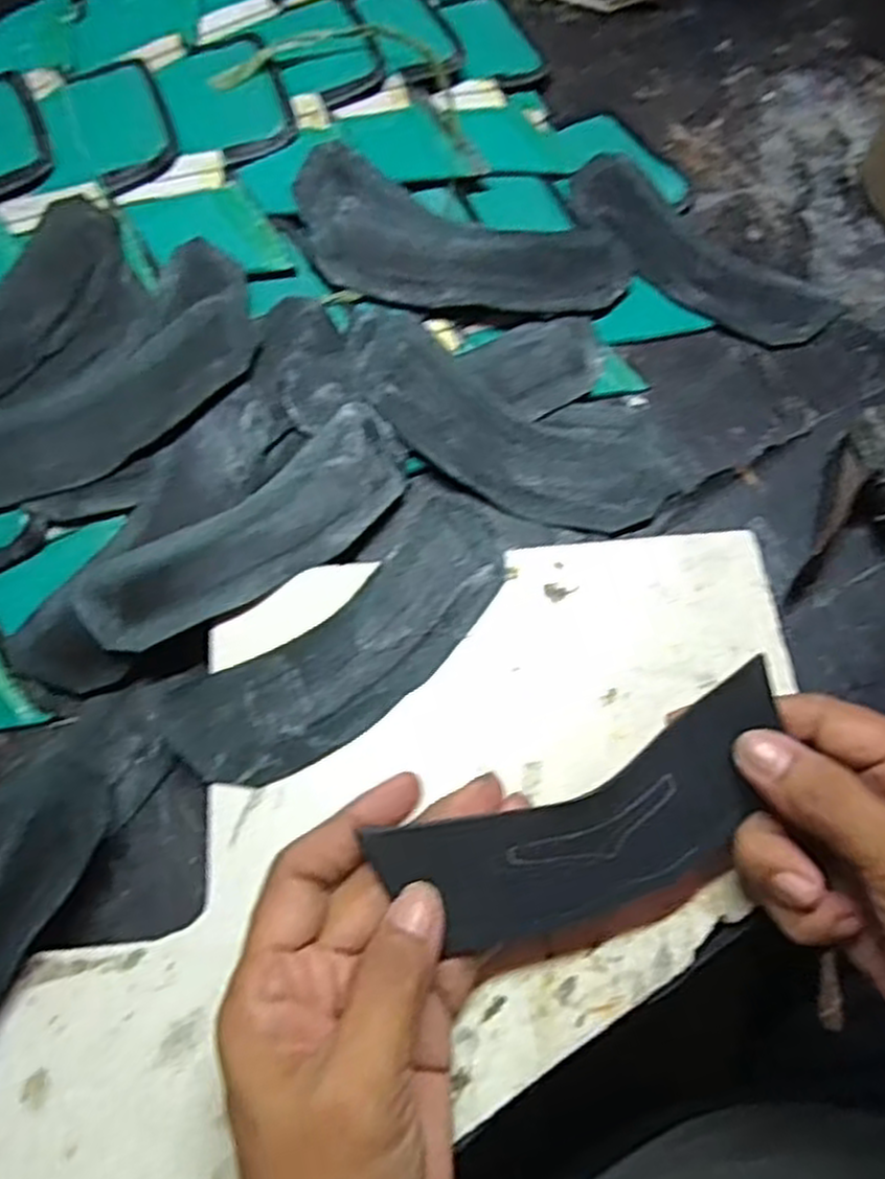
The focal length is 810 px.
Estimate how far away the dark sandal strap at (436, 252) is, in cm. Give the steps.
Edge pixels: (294, 186), (624, 295)
Real span ≈ 16.8 cm
Apparent span = √((624 - 294)² + (295 - 186)²) = 348 px
Distance from the camera = focal length × real span / apparent span = 810 × 16.8 / 348 = 39.1 cm
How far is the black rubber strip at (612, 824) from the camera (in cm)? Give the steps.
Edge pixels: (388, 895), (780, 722)
Real span ≈ 13.5 cm
Apparent span = √((780 - 388)² + (895 - 722)²) = 428 px
Distance from the camera = focal length × real span / apparent span = 810 × 13.5 / 428 = 25.5 cm
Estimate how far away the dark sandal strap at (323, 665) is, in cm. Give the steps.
Edge pixels: (192, 770), (497, 541)
Real span ≈ 14.8 cm
Apparent span = √((497 - 192)² + (770 - 541)²) = 381 px
Distance from the camera = focal length × real span / apparent span = 810 × 14.8 / 381 = 31.5 cm
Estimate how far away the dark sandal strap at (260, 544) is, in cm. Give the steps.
Edge pixels: (95, 639), (394, 444)
Real span ≈ 14.8 cm
Apparent span = √((394 - 95)² + (639 - 444)²) = 357 px
Distance from the camera = focal length × real span / apparent span = 810 × 14.8 / 357 = 33.6 cm
